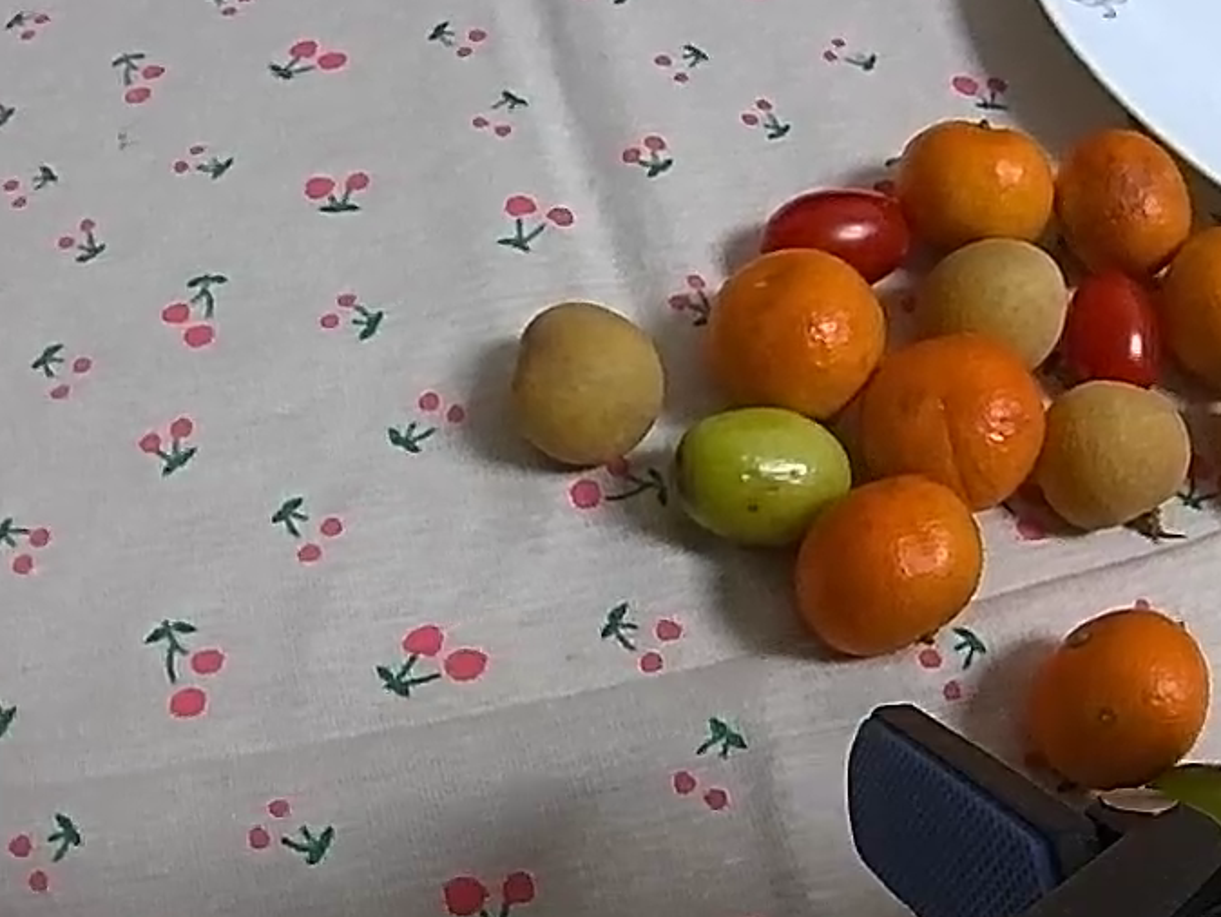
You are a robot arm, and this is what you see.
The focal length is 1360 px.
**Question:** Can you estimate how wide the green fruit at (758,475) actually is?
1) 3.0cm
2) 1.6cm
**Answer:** 1

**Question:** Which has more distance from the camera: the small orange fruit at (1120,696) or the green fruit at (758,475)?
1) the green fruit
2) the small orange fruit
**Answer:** 1

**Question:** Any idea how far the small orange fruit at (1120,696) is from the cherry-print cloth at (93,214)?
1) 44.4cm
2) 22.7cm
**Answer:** 2

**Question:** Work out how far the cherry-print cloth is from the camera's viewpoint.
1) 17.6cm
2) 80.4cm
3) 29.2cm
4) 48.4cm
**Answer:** 3

